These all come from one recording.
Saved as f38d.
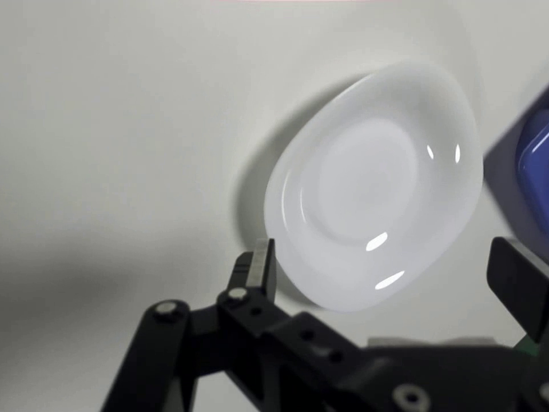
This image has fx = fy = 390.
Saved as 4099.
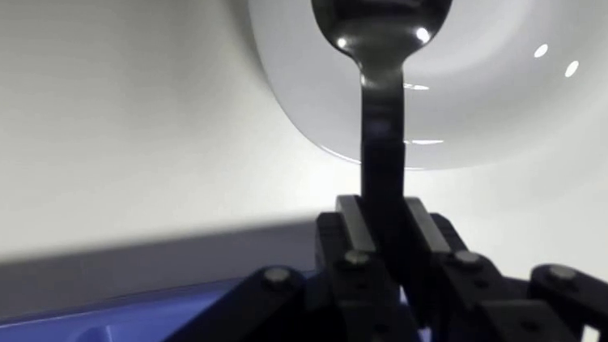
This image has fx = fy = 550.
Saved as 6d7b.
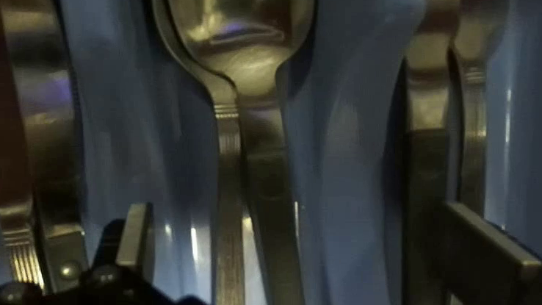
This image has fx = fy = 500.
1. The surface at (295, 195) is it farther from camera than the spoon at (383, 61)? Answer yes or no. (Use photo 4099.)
Yes
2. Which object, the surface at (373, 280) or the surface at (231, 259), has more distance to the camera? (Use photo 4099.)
The surface at (231, 259)
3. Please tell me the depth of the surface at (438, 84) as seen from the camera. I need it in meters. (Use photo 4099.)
0.330 meters
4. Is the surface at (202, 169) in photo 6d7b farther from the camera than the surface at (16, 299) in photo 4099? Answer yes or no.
No
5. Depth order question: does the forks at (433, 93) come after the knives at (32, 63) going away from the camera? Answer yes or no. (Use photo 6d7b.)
Yes
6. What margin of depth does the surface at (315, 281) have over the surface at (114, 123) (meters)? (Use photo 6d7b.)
0.027 meters
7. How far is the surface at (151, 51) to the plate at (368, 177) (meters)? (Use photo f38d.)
0.209 meters
